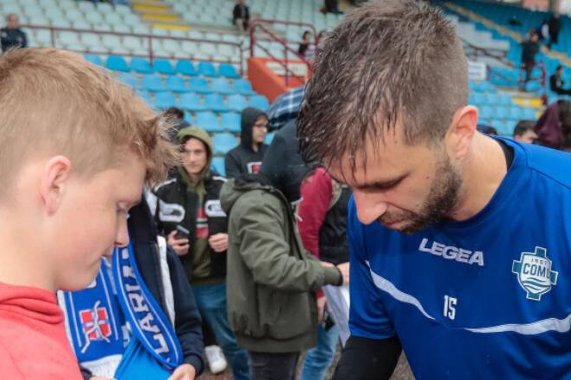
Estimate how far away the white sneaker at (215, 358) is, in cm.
414.1
